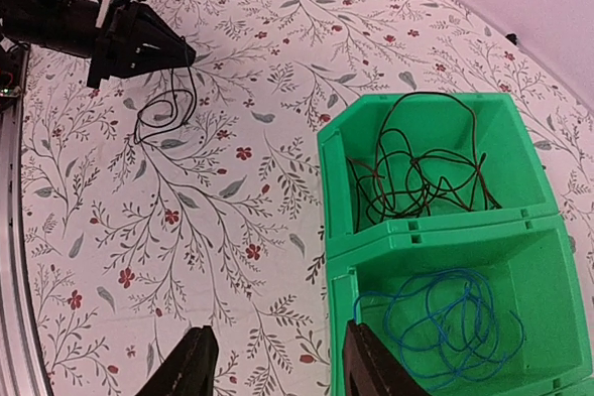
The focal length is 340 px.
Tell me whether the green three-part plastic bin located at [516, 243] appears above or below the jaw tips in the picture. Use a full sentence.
The green three-part plastic bin located at [516, 243] appears above the jaw tips in the picture.
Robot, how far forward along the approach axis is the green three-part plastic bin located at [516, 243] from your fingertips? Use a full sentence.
Looking down the gripper's axis, the fingertips are behind the green three-part plastic bin located at [516, 243] by 4 in.
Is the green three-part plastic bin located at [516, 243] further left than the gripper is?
No.
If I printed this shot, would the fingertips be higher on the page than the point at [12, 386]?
Yes.
